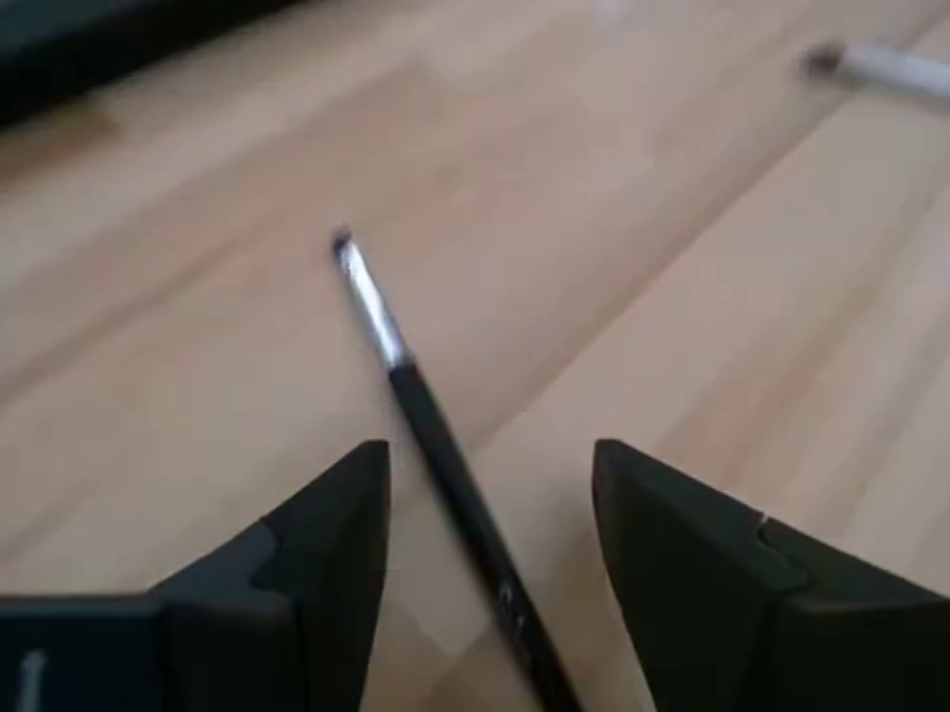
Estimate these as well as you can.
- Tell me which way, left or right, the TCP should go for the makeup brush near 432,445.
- Left, judging by the image.
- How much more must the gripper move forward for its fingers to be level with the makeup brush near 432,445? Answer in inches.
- The makeup brush near 432,445: 0.3 in.
